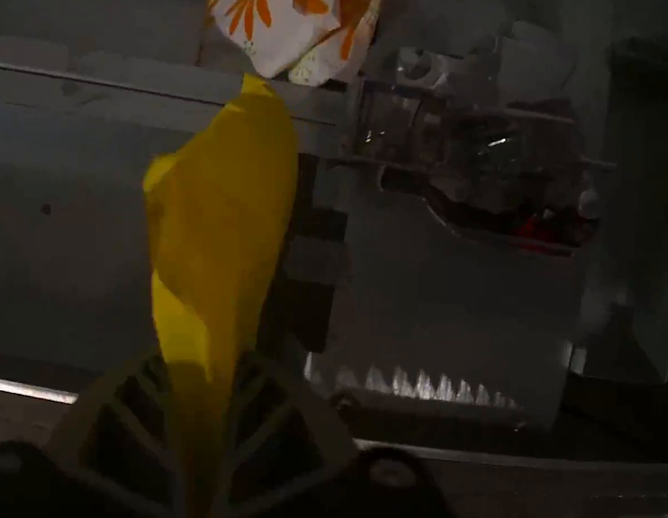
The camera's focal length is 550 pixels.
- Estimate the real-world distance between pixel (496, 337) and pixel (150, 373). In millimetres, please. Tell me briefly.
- Just about 146 mm.
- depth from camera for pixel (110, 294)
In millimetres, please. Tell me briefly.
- Depth: 265 mm.
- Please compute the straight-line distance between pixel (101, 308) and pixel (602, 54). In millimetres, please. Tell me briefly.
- Approximately 249 mm.
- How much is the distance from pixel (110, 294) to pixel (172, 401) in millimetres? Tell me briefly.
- Roughly 180 mm.
